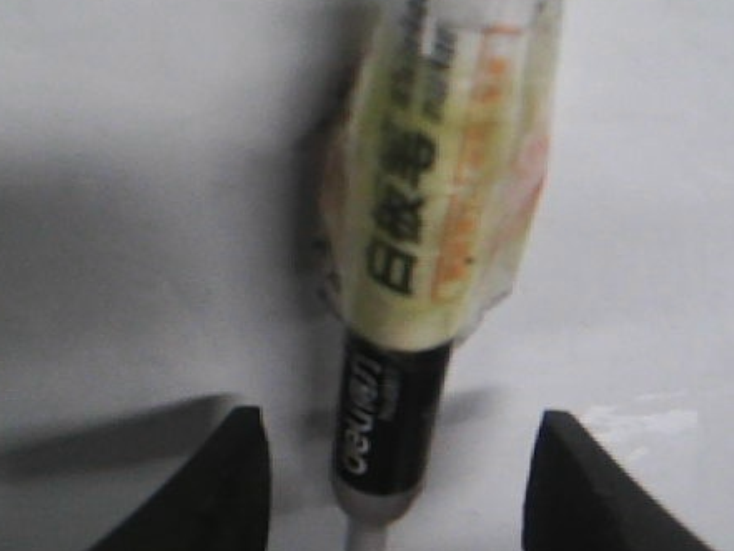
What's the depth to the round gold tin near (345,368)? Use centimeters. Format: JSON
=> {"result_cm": null}
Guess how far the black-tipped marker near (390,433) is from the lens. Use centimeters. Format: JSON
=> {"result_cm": 11.4}
